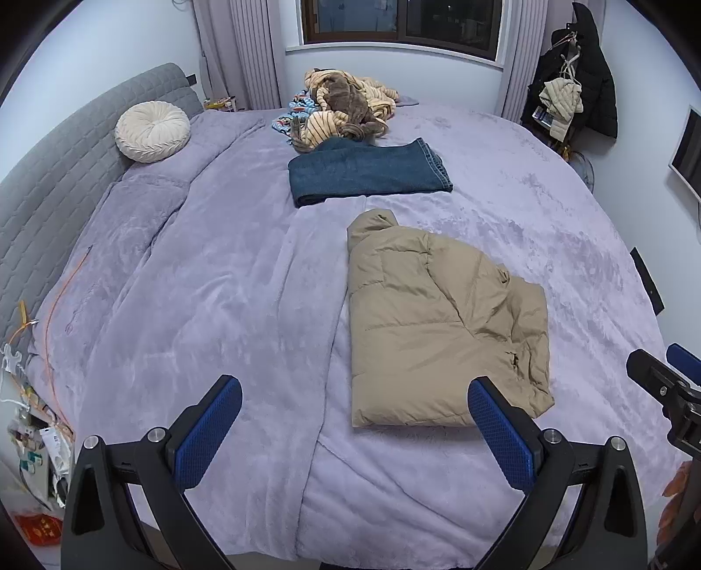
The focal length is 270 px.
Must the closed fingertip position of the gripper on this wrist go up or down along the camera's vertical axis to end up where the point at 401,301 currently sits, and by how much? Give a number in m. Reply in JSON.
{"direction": "up", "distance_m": 0.034}

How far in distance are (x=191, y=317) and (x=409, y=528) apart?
1.653ft

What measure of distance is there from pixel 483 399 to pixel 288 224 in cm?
57.5

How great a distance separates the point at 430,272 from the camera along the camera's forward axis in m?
0.383

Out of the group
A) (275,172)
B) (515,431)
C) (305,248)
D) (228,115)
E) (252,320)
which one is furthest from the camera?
(228,115)

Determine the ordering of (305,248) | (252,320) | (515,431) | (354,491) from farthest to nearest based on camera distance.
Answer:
(305,248)
(252,320)
(354,491)
(515,431)

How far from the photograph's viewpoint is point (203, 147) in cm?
90.5

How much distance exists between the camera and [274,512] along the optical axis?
0.275 meters

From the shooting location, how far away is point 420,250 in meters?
0.406

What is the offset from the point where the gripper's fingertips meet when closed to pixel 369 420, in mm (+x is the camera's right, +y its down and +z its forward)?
(21, 117, 193)

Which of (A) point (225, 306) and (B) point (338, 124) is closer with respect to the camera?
(A) point (225, 306)

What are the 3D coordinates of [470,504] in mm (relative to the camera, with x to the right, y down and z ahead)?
(165, 287, 277)

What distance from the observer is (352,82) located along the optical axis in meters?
0.802

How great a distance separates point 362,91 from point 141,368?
3.612 feet

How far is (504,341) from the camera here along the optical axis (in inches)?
13.71

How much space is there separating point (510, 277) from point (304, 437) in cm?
38.9

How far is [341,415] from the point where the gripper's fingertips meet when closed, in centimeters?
28.0

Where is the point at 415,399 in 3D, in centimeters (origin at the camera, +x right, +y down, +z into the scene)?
(7.2, 11.3, 29.3)

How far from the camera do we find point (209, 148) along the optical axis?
3.005 feet

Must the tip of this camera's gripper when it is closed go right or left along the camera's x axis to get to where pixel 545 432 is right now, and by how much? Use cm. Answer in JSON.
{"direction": "right", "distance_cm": 6.1}

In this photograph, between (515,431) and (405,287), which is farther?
(405,287)

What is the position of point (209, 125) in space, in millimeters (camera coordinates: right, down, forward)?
(-719, -877, 1021)

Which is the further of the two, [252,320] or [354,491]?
[252,320]

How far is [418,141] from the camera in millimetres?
723

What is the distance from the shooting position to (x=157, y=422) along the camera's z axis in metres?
0.338

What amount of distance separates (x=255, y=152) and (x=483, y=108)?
66.45 inches

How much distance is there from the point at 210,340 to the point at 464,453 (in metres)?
0.450
